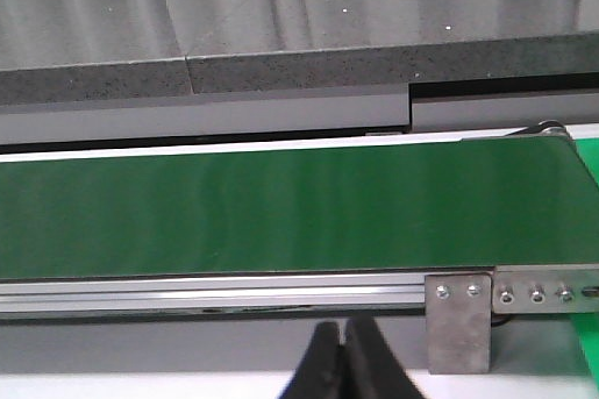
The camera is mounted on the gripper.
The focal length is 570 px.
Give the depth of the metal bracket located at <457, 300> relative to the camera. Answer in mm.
291 mm.
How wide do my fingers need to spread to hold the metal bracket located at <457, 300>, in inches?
1.3 in.
